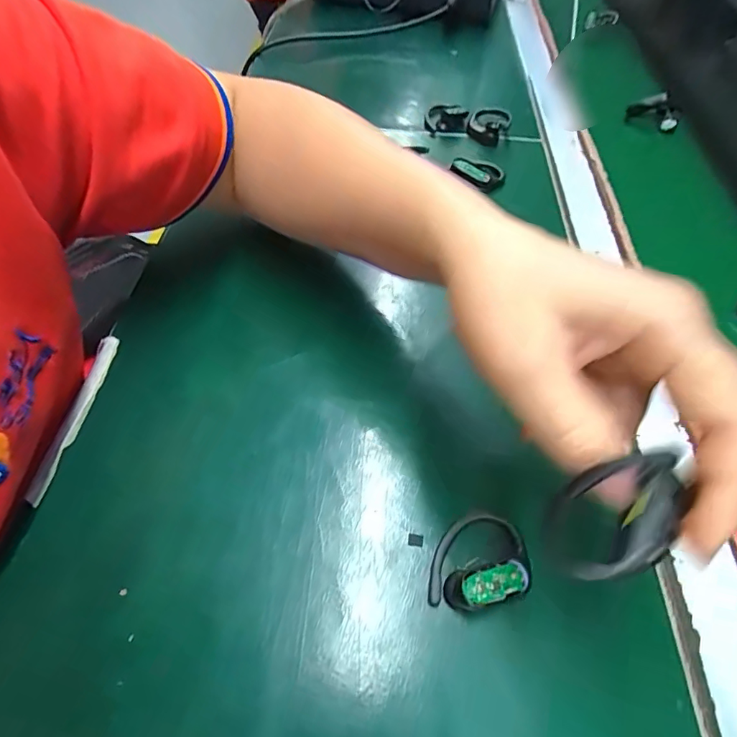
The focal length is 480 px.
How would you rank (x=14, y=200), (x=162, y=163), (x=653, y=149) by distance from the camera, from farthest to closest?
(x=653, y=149) → (x=162, y=163) → (x=14, y=200)

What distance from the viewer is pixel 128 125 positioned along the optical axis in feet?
0.716

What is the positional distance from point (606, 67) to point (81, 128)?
753mm

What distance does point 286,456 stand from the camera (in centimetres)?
24.6

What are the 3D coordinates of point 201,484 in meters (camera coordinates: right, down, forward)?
(-0.082, 0.057, 0.235)

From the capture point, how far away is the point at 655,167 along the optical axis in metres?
0.544

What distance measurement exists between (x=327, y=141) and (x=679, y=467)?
19.9 centimetres

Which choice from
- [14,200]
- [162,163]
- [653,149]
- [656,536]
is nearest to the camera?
[656,536]

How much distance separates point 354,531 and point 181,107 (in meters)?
0.223

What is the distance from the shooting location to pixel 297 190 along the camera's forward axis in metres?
0.245

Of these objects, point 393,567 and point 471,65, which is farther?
point 471,65

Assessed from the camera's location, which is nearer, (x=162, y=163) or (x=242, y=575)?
(x=242, y=575)

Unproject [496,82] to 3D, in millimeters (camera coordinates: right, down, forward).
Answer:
(136, -304, 499)

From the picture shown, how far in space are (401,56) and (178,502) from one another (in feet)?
1.784

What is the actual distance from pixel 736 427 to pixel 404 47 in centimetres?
56.4

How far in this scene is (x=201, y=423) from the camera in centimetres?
25.5

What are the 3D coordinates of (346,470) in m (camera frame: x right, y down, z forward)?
(-0.011, 0.052, 0.243)

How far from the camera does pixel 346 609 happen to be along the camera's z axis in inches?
8.11

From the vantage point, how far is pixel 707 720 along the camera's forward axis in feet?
0.607

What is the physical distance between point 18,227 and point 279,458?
0.150 metres

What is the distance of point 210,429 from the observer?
252 millimetres

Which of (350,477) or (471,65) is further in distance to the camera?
(471,65)

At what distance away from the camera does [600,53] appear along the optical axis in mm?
673
